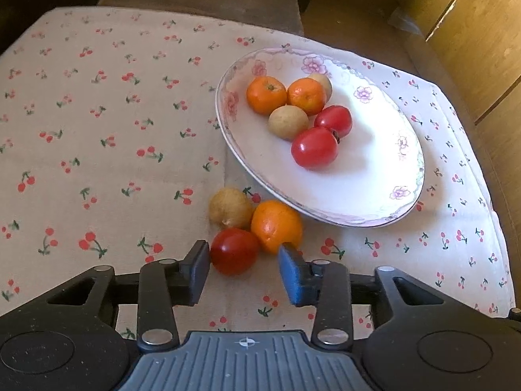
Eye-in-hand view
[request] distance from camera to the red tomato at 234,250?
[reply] Its depth is about 6.3 inches.
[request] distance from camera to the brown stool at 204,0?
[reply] Its depth is about 13.5 inches.
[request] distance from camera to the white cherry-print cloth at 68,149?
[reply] Its depth is about 7.4 inches.
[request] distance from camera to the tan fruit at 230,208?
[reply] Its depth is about 7.0 inches.
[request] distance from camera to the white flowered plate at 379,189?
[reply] Its depth is about 9.1 inches.
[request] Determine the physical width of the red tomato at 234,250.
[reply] Probably around 1.1 inches.
